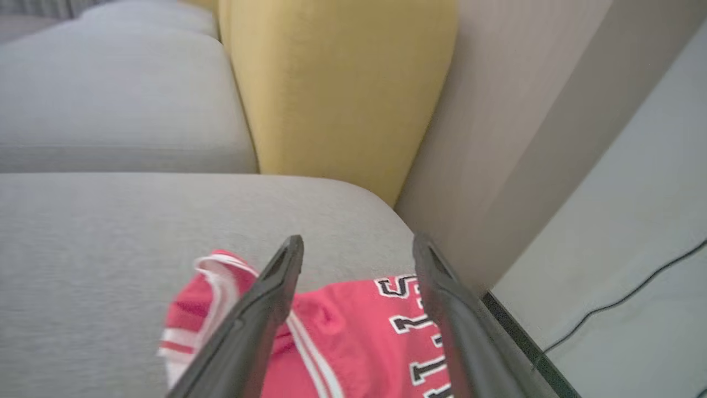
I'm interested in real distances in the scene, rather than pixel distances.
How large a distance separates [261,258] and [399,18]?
1.281 feet

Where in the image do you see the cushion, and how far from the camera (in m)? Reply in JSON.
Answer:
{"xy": [83, 231], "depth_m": 0.221}

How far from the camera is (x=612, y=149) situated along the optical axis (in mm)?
413

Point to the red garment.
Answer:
(353, 329)

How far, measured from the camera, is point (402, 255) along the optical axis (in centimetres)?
32.1

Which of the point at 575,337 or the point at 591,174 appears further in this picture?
the point at 575,337

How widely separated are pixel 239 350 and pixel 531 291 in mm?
603

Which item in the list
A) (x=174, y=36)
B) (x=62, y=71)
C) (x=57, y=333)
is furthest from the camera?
(x=174, y=36)

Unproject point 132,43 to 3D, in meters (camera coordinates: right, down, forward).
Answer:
(-0.636, -0.512, 0.750)

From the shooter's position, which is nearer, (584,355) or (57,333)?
(57,333)

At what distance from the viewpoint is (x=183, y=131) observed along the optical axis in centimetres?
46.7

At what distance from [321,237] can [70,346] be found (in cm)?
20.5

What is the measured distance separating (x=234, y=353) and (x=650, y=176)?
0.601 metres

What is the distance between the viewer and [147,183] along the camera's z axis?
0.299 meters

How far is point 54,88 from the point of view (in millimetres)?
434

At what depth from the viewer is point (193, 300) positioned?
0.516 ft

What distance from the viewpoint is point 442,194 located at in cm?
51.6

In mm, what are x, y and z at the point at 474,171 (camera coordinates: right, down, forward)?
(203, -85, 456)

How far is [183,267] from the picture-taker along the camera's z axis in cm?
22.0
